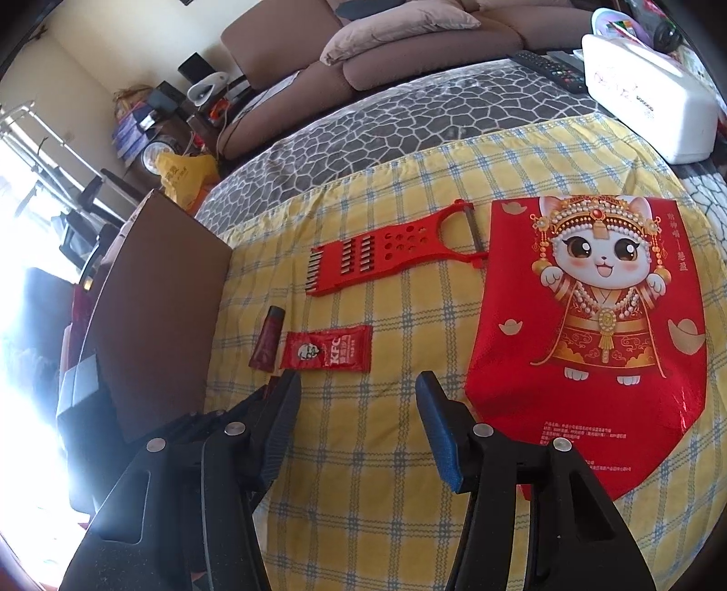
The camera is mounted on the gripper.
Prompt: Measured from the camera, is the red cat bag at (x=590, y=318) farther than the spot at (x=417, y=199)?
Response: No

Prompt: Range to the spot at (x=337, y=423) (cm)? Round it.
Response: 18

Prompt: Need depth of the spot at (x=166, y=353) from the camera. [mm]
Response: 220

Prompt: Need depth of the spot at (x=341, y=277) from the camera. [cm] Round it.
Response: 22

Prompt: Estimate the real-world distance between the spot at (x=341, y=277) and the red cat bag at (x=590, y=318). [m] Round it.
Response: 0.18

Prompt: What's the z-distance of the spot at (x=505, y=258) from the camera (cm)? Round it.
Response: 15

